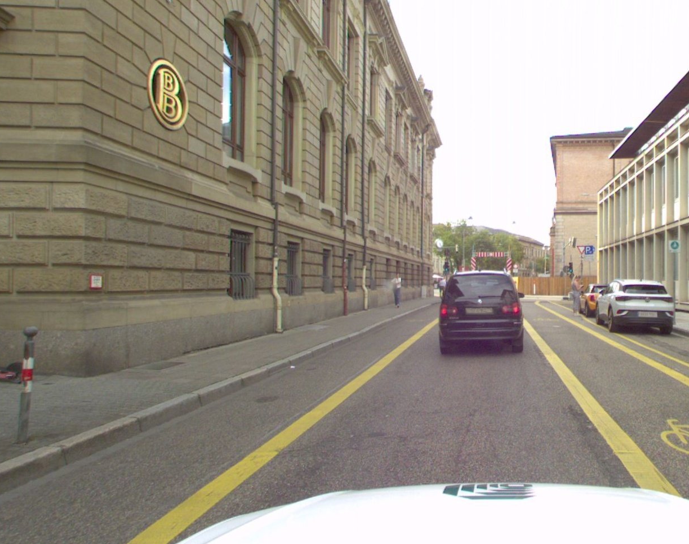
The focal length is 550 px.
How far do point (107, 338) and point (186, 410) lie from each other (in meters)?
2.46

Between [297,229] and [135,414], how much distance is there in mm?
11029

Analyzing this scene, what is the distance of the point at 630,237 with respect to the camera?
30.6 metres

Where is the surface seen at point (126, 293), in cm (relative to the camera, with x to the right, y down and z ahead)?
(-332, 35, 995)

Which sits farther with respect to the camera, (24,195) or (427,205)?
(427,205)

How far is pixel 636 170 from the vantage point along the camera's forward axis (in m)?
29.2

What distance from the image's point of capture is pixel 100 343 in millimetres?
9143

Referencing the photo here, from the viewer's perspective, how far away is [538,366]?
29.0 ft

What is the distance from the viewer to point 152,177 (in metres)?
10.4

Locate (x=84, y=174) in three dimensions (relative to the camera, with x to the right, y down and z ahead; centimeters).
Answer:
(-353, -138, 901)

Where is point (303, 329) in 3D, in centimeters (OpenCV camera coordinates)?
(-101, 163, 1658)

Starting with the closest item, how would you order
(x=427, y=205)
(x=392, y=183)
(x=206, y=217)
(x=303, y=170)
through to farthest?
(x=206, y=217) < (x=303, y=170) < (x=392, y=183) < (x=427, y=205)

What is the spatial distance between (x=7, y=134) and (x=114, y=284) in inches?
97.2

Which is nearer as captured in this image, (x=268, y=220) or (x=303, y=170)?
(x=268, y=220)

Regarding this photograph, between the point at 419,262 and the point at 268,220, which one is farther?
the point at 419,262

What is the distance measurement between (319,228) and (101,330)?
10.8 m

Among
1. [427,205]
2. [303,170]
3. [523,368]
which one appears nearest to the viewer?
[523,368]

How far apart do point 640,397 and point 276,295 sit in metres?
10.7

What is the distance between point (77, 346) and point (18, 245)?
5.36 feet

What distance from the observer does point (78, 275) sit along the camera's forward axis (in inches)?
352

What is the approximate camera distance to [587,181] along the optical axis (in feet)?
193

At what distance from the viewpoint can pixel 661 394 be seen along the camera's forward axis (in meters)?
6.43

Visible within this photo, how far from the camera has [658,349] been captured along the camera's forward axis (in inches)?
430
